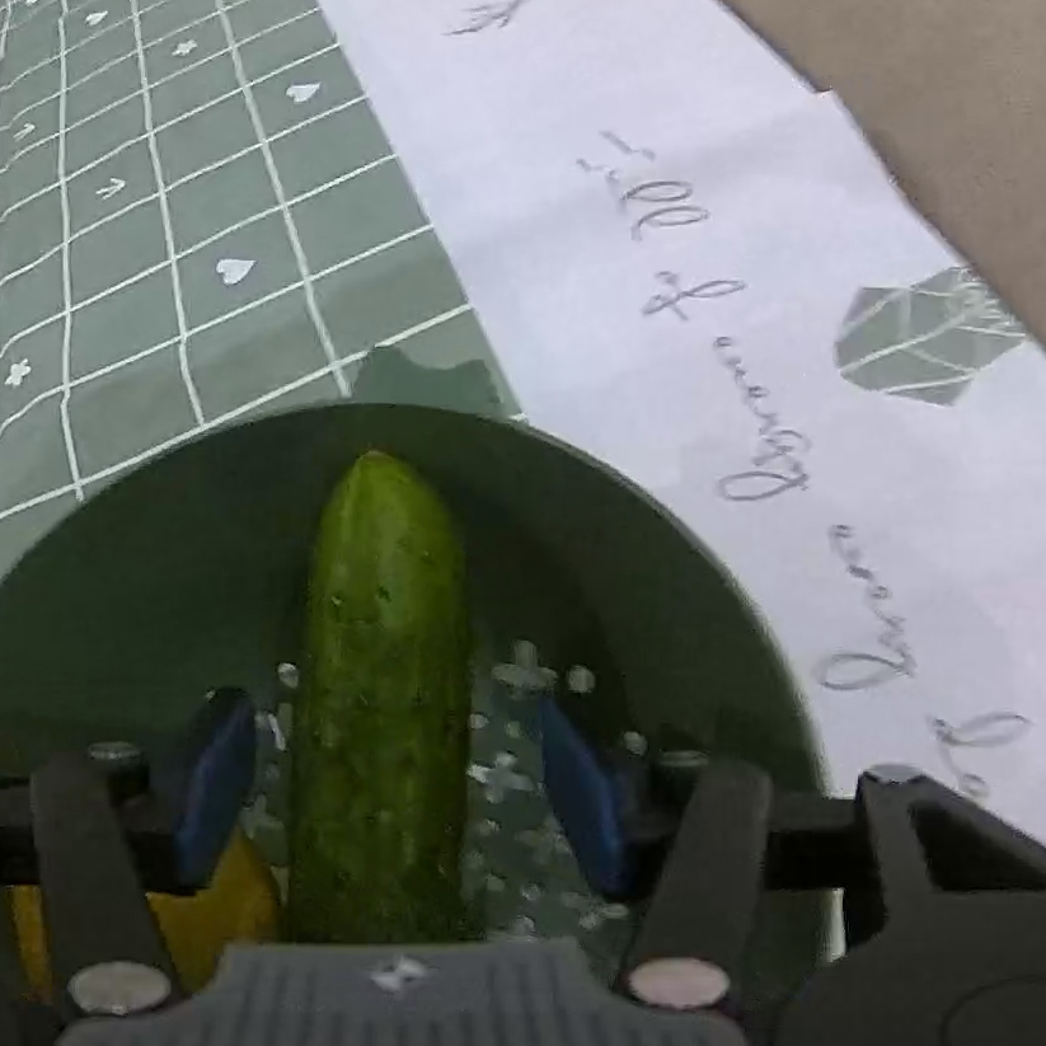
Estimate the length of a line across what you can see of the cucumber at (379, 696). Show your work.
True size ≈ 3.5 cm
Endpoints: (300, 696), (468, 698)
Size in pixels = √((468 − 300)² + (698 − 696)²) = 168 px
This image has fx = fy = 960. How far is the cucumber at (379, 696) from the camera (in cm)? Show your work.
Distance = focal length × true size ÷ size in pixels = 960 × 3.5 ÷ 168 = 20.0 cm
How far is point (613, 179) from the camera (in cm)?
31.3
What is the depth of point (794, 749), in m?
0.14
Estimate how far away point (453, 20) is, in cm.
39.2
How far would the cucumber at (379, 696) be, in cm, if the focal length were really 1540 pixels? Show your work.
Distance = focal length × true size ÷ size in pixels = 1540 × 3.5 ÷ 168 = 32.1 cm
